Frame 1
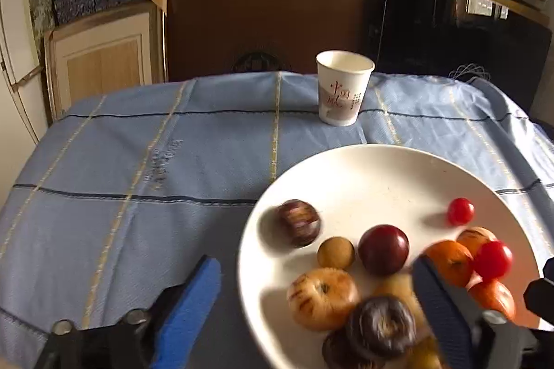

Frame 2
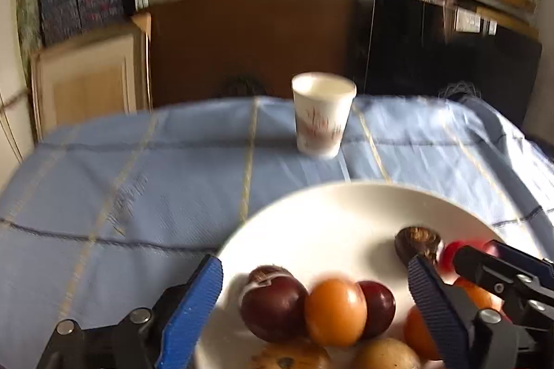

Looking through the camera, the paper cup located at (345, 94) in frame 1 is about 33.5 cm away.
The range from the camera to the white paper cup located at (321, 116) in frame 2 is 30.2 cm.
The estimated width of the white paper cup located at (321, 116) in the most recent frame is 6.0 cm.
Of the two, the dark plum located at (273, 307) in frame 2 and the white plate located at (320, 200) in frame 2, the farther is the white plate.
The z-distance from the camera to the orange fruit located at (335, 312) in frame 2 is 13.2 cm.
